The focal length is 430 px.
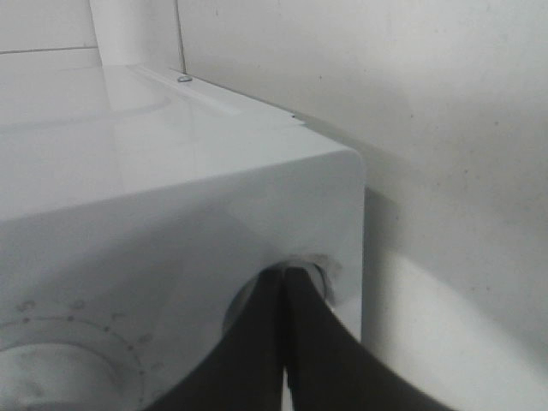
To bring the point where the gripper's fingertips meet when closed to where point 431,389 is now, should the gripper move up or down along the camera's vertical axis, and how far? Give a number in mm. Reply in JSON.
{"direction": "down", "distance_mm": 31}

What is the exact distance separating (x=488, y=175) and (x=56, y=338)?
10.5cm

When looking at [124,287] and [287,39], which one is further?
[287,39]

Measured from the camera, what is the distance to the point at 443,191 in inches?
4.63

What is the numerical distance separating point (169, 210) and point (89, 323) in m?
0.030

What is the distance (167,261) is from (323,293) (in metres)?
0.048

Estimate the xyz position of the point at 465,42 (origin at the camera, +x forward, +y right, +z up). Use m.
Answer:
(0.105, 0.047, 0.036)

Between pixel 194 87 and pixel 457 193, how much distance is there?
0.532 ft

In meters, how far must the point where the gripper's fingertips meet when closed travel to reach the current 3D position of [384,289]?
0.047

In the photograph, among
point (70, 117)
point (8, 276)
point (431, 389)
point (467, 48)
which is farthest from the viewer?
point (70, 117)

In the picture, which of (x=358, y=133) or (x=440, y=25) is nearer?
(x=440, y=25)

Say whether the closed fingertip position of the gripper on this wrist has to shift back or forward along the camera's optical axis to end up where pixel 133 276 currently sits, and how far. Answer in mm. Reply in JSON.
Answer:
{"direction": "back", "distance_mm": 25}

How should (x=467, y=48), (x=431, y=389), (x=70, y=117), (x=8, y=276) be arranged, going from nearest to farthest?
(x=8, y=276)
(x=467, y=48)
(x=431, y=389)
(x=70, y=117)

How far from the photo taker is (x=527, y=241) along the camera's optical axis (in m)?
0.098

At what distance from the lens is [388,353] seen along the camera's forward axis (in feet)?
0.498

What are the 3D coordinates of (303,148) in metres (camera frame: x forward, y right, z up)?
(0.121, 0.008, 0.012)

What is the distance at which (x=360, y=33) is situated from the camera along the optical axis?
140mm

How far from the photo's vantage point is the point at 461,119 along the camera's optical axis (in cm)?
10.9

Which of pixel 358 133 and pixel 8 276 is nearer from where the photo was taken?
pixel 8 276

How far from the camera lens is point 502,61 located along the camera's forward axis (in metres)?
0.097

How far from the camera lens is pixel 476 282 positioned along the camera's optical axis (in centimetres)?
11.3

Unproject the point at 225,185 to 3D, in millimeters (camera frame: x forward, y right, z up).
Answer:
(102, -11, 1)

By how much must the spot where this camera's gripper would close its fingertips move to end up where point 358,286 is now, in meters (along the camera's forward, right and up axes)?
(0.009, 0.025, 0.002)

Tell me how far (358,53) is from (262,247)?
0.246ft

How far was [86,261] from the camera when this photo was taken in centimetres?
9.0

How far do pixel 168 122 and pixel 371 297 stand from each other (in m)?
0.097

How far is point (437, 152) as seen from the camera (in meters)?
0.118
